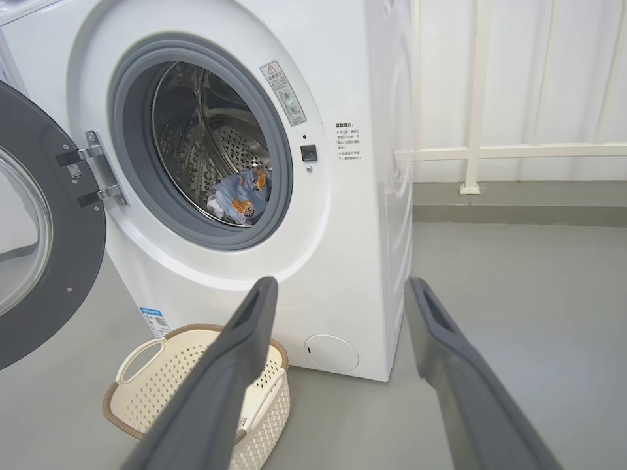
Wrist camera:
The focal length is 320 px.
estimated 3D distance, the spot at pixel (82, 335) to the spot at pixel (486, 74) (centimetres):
136
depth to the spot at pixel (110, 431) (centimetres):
60
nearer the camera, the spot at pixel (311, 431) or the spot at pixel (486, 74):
spot at pixel (311, 431)
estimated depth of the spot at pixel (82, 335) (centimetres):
87
